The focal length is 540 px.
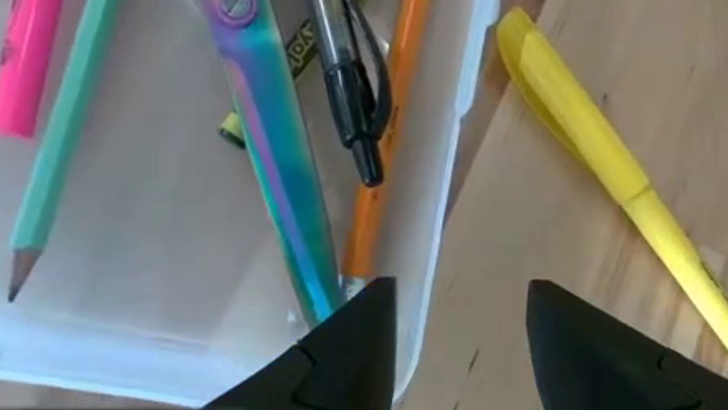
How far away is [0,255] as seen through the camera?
0.141 meters

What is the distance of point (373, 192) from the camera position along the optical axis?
0.479ft

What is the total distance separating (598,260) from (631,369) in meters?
0.097

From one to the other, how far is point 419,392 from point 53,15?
135mm

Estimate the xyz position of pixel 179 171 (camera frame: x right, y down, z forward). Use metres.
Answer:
(-0.048, -0.009, 0.147)

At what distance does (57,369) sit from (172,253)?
0.127 feet

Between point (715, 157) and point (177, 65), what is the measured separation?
0.542ft

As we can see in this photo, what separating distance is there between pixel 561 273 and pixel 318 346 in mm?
102

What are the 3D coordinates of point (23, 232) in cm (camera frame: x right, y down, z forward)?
(-8.2, 0.7, 13.9)

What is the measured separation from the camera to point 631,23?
16.5cm

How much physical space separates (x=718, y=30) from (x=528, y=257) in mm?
103

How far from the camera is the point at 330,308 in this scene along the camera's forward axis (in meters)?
0.133

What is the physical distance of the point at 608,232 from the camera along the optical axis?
6.12 inches

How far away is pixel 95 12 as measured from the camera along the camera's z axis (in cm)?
14.5

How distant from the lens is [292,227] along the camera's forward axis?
13.2 cm

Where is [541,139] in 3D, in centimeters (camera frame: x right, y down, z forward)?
(5.4, -2.0, 15.8)

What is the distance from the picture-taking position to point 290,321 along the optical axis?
145 mm

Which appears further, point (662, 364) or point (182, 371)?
point (182, 371)

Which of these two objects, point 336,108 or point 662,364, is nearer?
point 662,364

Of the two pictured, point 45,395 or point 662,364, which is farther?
point 45,395

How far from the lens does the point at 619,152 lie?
0.479ft
